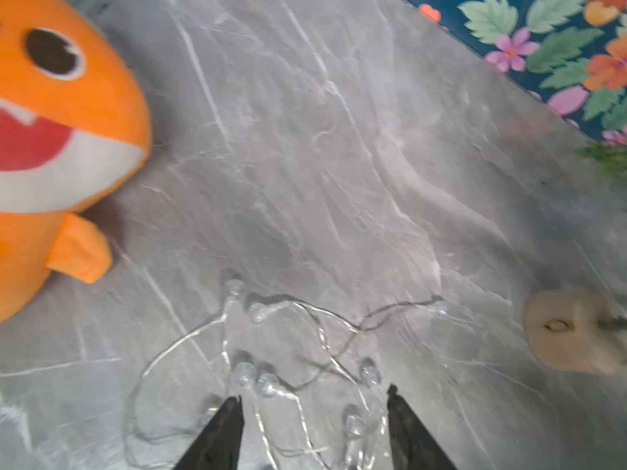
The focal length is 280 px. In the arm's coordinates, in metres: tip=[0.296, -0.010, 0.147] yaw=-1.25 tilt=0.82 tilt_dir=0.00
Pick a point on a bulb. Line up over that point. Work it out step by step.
Bulb: at (356, 428)
Spot straight below the gripper: (264, 372)
Error right in the image ≈ 0.078 m
Error up in the image ≈ -0.043 m
Image right, in the arm's axes = (cos(yaw), sin(yaw)) = (cos(-1.25), sin(-1.25)) = (0.315, -0.949)
Image up, in the arm's axes = (-sin(yaw), cos(yaw)) = (0.949, 0.315)
Move = error right × image right + error up × image up = 0.078 × (0.315, -0.949) + (-0.043) × (0.949, 0.315) = (-0.016, -0.088) m
Target = tip + move = (0.296, -0.010) + (-0.016, -0.088) = (0.280, -0.098) m
Distance to move = √((-0.016)² + (-0.088)²) = 0.089 m
Already lined up (within 0.02 m)? 0.089 ≥ 0.02, so no
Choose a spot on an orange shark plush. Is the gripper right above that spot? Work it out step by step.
Orange shark plush: at (42, 115)
Spot straight below the gripper: (264, 372)
Error right in the image ≈ -0.125 m
Error up in the image ≈ 0.121 m
Image right, in the arm's axes = (cos(yaw), sin(yaw)) = (cos(-1.25), sin(-1.25)) = (0.315, -0.949)
Image up, in the arm's axes = (-sin(yaw), cos(yaw)) = (0.949, 0.315)
Move = error right × image right + error up × image up = -0.125 × (0.315, -0.949) + 0.121 × (0.949, 0.315) = (0.075, 0.157) m
Target = tip + move = (0.296, -0.010) + (0.075, 0.157) = (0.371, 0.147) m
Distance to move = √(0.075² + 0.157²) = 0.174 m
Lined up (within 0.02 m)? 0.174 ≥ 0.02, so no
